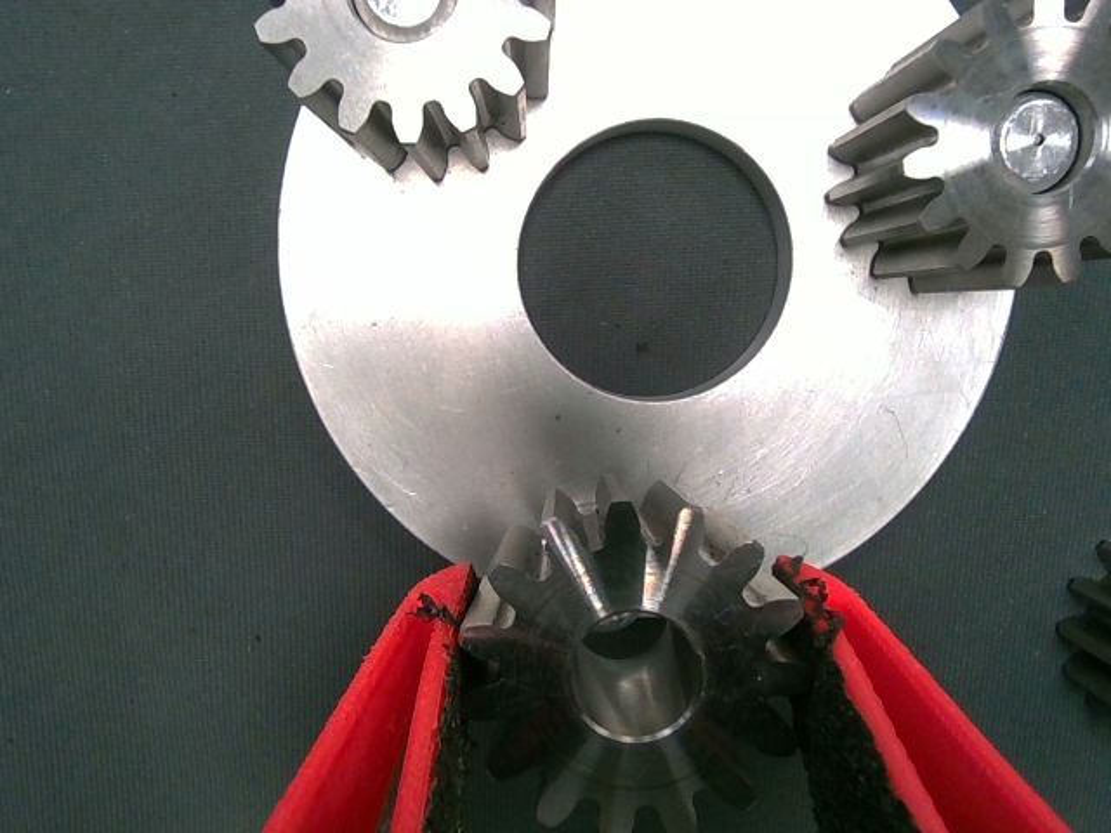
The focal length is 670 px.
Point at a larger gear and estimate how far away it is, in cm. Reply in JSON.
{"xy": [634, 669], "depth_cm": 8.3}
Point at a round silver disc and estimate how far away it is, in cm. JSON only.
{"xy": [457, 417], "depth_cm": 12.2}
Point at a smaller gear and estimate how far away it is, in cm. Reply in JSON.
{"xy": [407, 77], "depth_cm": 8.9}
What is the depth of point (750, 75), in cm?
11.5
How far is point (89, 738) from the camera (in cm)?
13.6
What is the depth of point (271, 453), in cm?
12.9
